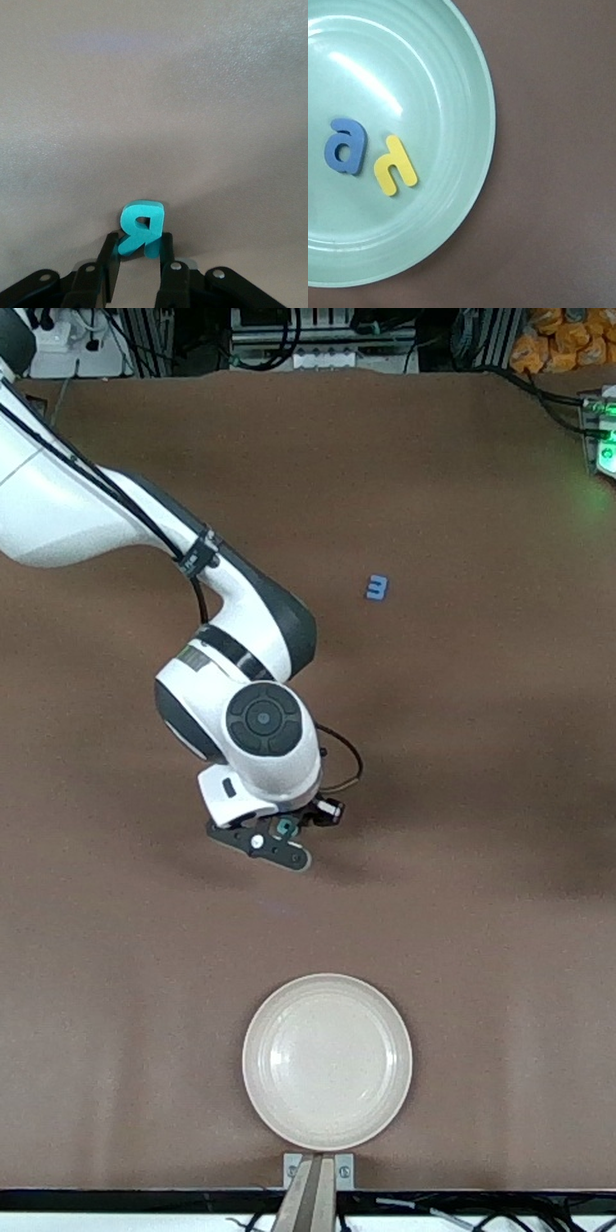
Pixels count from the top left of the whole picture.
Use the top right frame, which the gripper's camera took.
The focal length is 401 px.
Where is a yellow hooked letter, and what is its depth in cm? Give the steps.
Position in the image: (396, 164)
Edge pixels: (375, 173), (408, 157)
Size in the image = √((408 − 375)² + (173 − 157)²) = 37 px
Physical size ≈ 2.3 cm
Depth = focal length × physical size ÷ size in the image = 401 × 2.3 ÷ 37 = 24.9 cm
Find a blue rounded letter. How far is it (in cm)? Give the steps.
Position in the image: (346, 146)
Edge pixels: (341, 173), (349, 118)
Size in the image = √((349 − 341)² + (173 − 118)²) = 56 px
Physical size ≈ 3.4 cm
Depth = focal length × physical size ÷ size in the image = 401 × 3.4 ÷ 56 = 24.3 cm
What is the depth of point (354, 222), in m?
0.26
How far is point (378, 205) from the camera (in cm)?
25.8
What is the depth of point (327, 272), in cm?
24.9
